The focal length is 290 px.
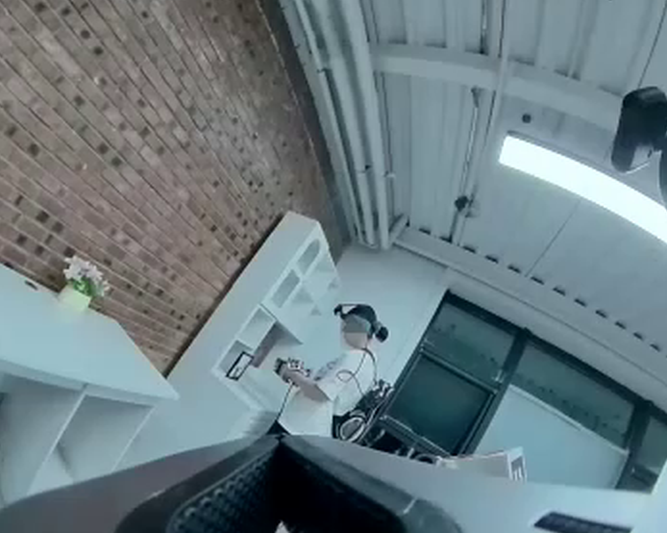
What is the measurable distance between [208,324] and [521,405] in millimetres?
3066

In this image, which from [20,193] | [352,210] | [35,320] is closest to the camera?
[35,320]

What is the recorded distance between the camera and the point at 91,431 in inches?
31.55

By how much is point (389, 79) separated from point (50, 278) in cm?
228.2

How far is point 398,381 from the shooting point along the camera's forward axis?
2.786 metres

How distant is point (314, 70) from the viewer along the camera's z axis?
1.679 m

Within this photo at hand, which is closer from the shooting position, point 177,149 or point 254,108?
point 177,149

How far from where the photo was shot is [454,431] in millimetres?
2557

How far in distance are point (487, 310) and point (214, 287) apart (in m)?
2.836

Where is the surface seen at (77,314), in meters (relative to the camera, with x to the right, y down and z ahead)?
(-0.988, 0.173, 0.854)

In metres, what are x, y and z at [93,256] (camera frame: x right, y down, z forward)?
(-1.020, -0.062, 0.989)

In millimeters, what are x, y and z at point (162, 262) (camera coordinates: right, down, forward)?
(-876, -33, 1332)

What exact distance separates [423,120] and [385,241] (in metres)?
1.236

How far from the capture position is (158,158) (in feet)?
3.670

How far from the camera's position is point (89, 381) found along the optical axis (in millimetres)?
574

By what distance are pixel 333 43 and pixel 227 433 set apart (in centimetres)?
220.0

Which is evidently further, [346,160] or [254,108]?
[346,160]

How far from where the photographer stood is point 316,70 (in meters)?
1.603

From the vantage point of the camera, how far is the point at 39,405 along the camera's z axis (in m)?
0.560

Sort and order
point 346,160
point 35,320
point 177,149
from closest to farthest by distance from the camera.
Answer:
point 35,320
point 177,149
point 346,160

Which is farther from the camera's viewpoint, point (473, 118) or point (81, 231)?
point (473, 118)

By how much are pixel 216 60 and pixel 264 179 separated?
2.514ft

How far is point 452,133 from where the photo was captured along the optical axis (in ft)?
6.632
